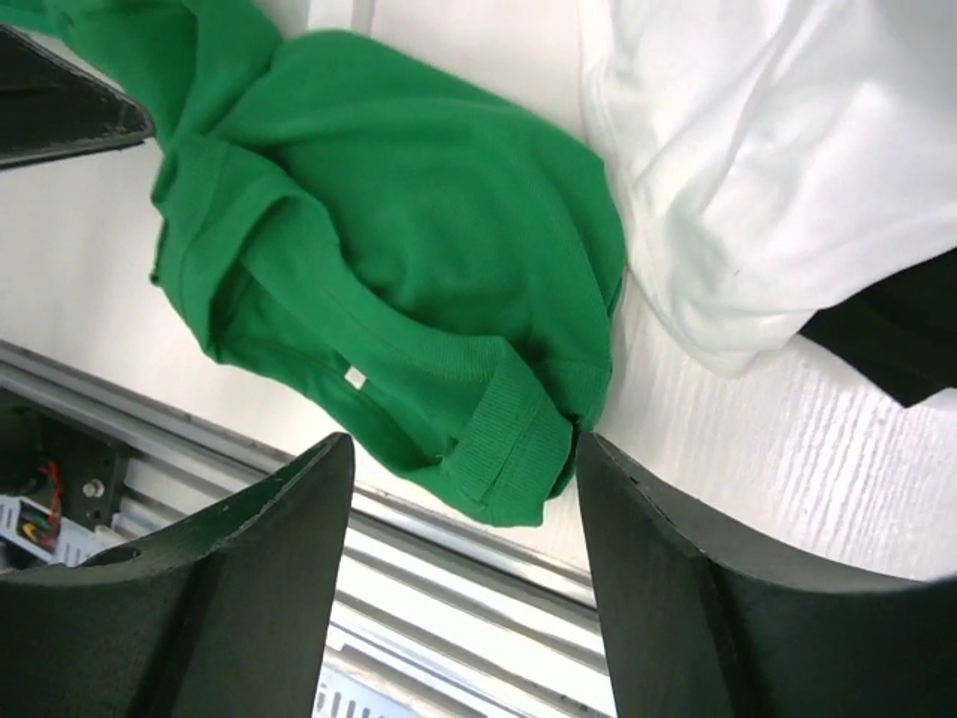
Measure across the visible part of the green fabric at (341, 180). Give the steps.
Actual size ≈ 20.0 cm
Opposite edges: (236, 364), (412, 59)
Size in pixels = √((412 − 236)² + (364 − 59)²) = 352 px
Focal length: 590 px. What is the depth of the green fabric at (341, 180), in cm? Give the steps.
Depth = focal length × actual size ÷ size in pixels = 590 × 20.0 ÷ 352 = 33.5 cm
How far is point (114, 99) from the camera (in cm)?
24.0
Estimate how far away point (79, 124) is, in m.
0.23
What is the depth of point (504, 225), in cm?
29.5
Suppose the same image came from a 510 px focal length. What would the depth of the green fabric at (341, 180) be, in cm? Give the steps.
Depth = focal length × actual size ÷ size in pixels = 510 × 20.0 ÷ 352 = 29.0 cm
